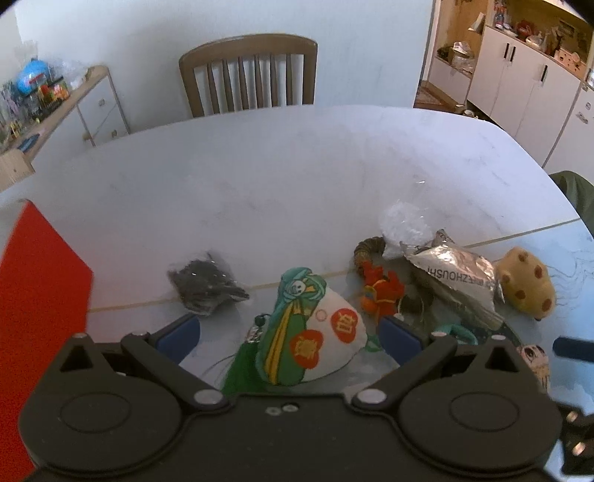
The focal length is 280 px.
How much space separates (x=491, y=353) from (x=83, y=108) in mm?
926

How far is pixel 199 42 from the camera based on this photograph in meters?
0.700

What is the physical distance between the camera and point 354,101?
101.6 cm

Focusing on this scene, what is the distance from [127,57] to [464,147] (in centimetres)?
103.1

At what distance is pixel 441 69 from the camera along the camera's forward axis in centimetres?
192.8

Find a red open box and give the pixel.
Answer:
(37,297)

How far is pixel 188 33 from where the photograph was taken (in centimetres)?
66.3

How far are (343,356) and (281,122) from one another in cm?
31.2

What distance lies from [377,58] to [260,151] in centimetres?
92.9

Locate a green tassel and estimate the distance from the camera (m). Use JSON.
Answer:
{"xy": [246, 367], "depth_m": 0.173}

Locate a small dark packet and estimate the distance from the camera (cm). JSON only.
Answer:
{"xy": [204, 286], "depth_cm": 18.8}

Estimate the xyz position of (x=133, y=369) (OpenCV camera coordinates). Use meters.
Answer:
(-0.053, 0.039, 0.076)

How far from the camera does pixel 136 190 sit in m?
0.281

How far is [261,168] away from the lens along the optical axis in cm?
29.3

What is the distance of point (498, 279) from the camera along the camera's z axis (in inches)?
6.76

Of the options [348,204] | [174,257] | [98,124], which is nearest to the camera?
[174,257]

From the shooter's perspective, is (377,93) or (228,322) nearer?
(228,322)

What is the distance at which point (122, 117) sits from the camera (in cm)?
81.6

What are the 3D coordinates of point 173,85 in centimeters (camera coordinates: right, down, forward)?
(-42.8, -61.0, 80.4)
